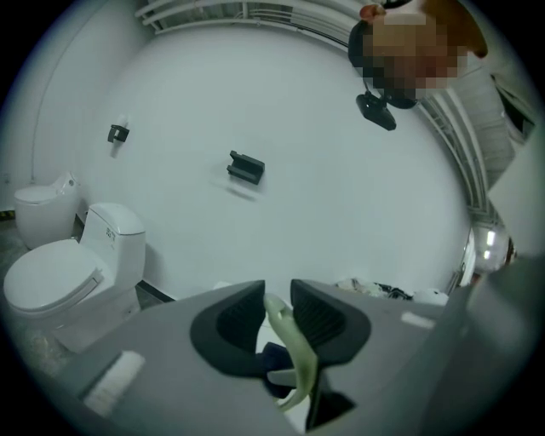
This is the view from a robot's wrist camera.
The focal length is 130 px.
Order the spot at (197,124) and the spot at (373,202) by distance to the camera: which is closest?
It looks like the spot at (197,124) is nearer.

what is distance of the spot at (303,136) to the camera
665 mm from the camera.

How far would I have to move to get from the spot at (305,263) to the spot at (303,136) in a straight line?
Around 750 mm.

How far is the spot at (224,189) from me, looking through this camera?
Depth: 660 mm.

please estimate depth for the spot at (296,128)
Maybe 657 mm.

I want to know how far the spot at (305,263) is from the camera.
It's about 731 mm away.

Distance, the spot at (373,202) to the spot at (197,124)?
About 1226 mm.

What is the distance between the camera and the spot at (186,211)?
The camera is 651 mm from the spot at (186,211).

